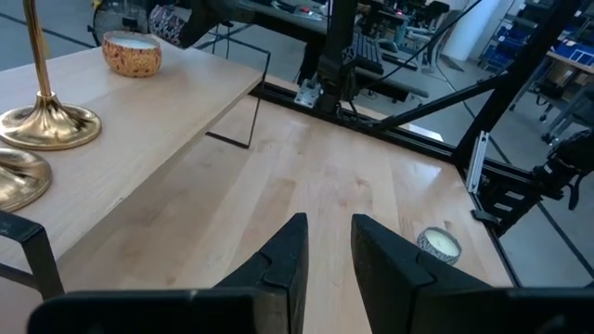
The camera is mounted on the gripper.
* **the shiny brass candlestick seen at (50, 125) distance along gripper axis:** 13.1 centimetres.
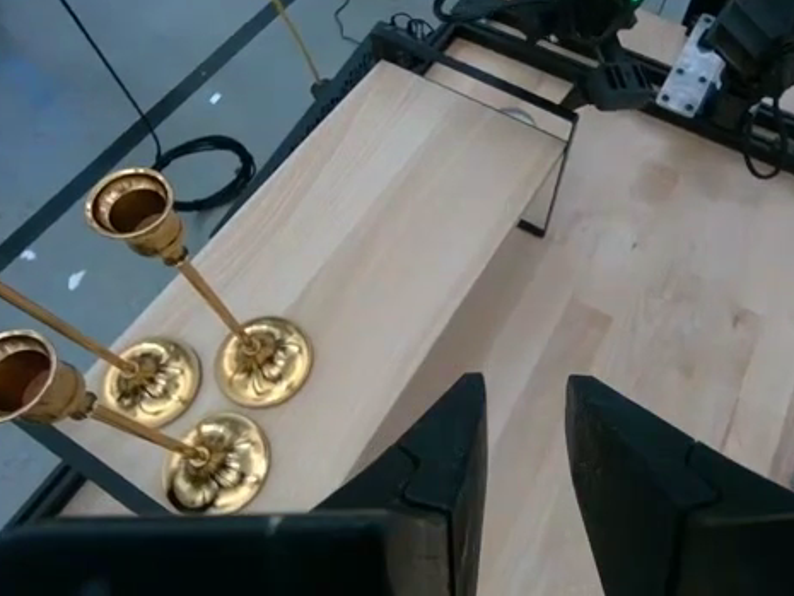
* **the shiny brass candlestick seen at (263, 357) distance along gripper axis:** 23.9 centimetres.
